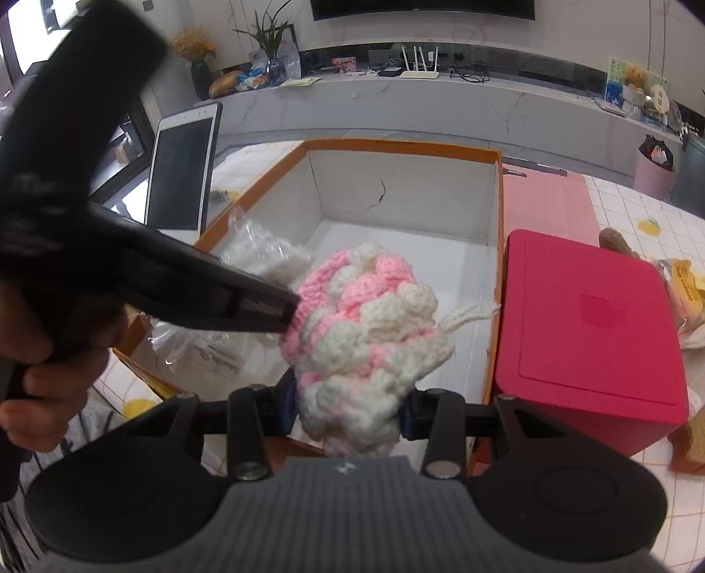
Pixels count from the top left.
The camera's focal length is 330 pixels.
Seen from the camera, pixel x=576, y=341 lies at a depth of thirteen centimetres.
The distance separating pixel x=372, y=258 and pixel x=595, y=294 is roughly thirteen centimetres.
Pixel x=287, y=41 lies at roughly one hundred fifty-seven centimetres from the camera.
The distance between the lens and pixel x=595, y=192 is thirty-nine centimetres.
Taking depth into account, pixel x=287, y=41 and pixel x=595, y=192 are one hundred ninety-nine centimetres apart.
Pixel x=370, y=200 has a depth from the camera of thirty-six centimetres.
